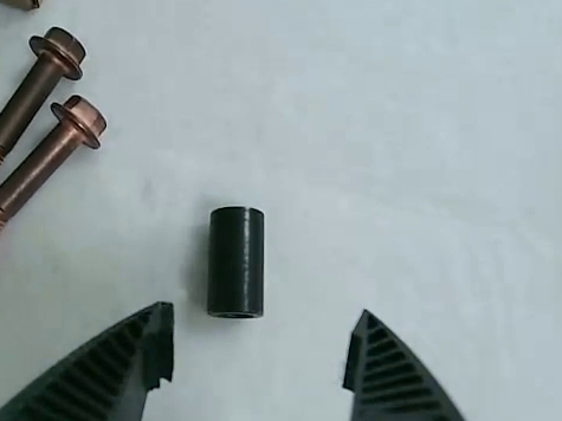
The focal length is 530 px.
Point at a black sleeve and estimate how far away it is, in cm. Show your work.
Pixel: (238, 260)
Endpoints: (234, 206), (234, 317)
Apparent size = 317 - 206 = 111 px
Actual size ≈ 3.5 cm
Depth = focal length · actual size / apparent size = 530 · 3.5 / 111 = 16.7 cm
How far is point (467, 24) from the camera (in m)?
0.212
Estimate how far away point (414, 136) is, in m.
0.197
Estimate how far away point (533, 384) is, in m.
0.178
